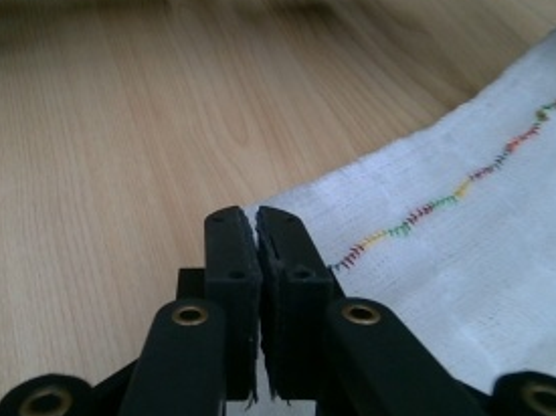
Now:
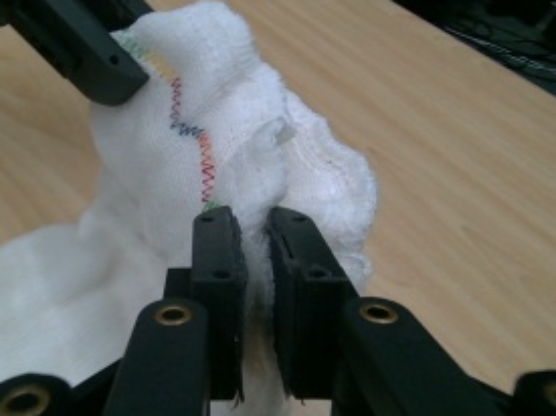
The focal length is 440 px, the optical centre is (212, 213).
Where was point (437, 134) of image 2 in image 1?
out of view
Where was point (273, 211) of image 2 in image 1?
moved
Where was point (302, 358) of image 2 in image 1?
on the gripper
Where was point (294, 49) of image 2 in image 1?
out of view
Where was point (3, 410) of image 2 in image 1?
on the gripper
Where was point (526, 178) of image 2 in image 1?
out of view
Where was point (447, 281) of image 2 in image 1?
out of view
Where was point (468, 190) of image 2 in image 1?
out of view
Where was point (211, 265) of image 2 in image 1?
on the gripper
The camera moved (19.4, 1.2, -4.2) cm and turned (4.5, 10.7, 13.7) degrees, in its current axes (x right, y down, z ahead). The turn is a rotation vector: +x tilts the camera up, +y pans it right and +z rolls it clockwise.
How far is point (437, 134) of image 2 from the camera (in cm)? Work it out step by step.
In image 1: out of view, so can't triangulate
Estimated depth ≈ 30.6 cm
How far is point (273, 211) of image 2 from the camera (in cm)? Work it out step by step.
In image 1: it moved, so can't triangulate
Estimated depth ≈ 10.3 cm
